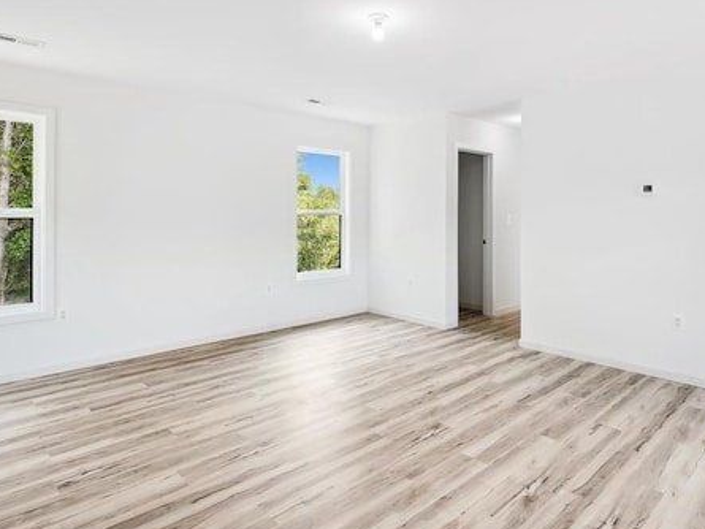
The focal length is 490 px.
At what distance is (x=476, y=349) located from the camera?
485cm

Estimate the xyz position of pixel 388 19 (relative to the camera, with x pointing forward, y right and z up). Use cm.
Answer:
(294, 23, 149)

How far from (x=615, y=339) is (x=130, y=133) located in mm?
4784

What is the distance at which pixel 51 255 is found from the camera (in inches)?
172

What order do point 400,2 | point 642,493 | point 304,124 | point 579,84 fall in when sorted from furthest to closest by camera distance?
point 304,124 → point 579,84 → point 400,2 → point 642,493

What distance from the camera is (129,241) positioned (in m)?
4.78

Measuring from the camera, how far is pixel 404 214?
6.14m

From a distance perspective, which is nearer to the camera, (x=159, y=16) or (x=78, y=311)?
(x=159, y=16)

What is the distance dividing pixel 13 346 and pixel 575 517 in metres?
4.31

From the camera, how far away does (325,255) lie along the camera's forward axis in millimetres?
6417

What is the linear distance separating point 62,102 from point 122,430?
2856 millimetres

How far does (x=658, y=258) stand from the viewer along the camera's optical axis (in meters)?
3.81

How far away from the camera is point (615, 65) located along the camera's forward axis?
366 centimetres

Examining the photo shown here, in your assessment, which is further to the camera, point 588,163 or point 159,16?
point 588,163

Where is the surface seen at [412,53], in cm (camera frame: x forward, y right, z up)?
(353, 45, 155)

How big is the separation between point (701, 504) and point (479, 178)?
505cm

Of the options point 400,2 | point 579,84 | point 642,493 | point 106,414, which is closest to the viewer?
point 642,493

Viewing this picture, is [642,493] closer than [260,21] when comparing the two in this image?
Yes

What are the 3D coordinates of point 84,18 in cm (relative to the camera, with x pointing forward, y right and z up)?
(313, -163, 151)

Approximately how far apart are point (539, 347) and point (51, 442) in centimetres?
396

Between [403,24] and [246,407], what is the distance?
2766mm

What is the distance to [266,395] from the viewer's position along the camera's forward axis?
3.76 meters

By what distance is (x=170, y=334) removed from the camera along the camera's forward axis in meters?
5.09
